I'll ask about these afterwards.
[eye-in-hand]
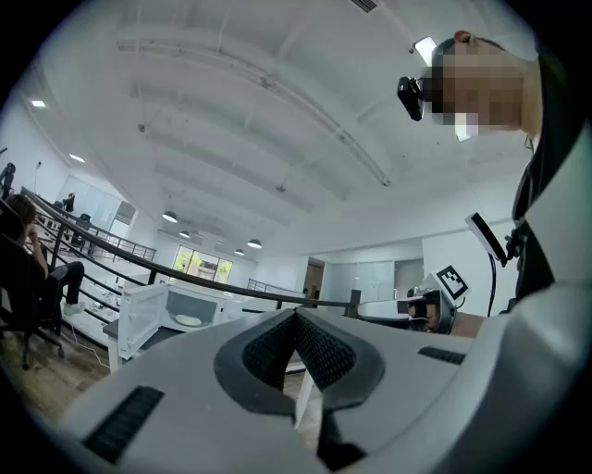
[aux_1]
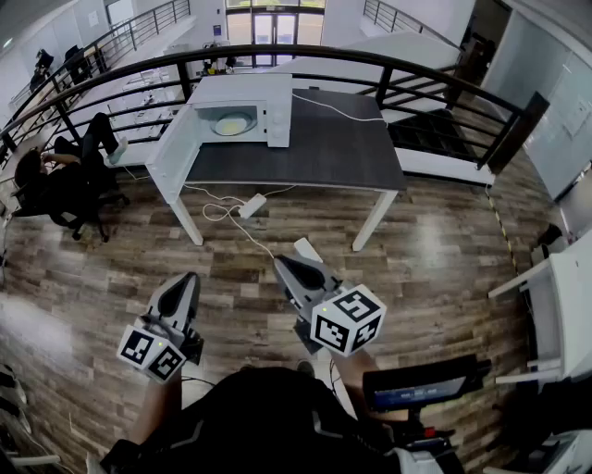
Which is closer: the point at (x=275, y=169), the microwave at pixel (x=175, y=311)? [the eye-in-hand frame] the microwave at pixel (x=175, y=311)
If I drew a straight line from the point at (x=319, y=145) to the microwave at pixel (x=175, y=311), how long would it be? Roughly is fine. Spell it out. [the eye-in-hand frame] three hundred nineteen centimetres
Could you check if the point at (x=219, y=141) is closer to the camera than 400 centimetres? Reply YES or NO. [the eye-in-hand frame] YES
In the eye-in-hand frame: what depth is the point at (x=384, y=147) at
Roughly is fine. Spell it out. one hundred ninety-five centimetres
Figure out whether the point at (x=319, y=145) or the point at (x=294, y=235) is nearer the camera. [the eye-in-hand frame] the point at (x=319, y=145)
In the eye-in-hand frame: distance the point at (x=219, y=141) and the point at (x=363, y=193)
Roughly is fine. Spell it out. three hundred seventy-one centimetres
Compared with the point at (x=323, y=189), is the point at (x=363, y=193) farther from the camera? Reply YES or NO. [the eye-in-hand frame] NO
